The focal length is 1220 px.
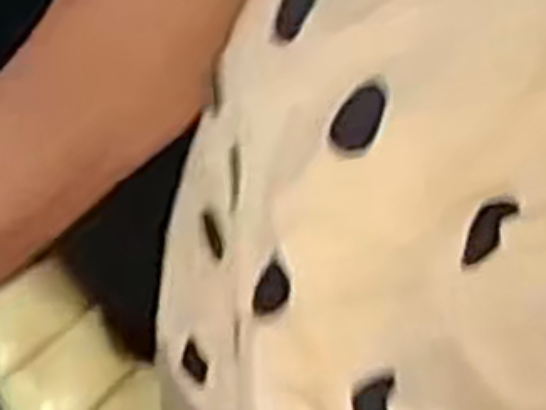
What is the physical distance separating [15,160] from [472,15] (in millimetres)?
169

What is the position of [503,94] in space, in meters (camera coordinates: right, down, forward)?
(0.052, -0.025, 0.282)

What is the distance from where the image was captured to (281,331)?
1.055 feet

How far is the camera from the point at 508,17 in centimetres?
27.7

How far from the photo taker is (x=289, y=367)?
12.57 inches

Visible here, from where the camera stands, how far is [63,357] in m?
0.665

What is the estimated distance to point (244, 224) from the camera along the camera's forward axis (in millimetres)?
347

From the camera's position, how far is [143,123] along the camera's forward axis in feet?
1.334

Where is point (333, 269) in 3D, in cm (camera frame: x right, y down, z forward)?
(1.5, 1.7, 31.4)

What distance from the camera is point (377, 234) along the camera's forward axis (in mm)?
307

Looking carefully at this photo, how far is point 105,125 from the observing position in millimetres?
400

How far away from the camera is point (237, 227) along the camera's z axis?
0.353m

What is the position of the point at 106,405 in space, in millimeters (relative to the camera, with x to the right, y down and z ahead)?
(-91, 110, 661)

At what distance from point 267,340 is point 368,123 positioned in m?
0.065
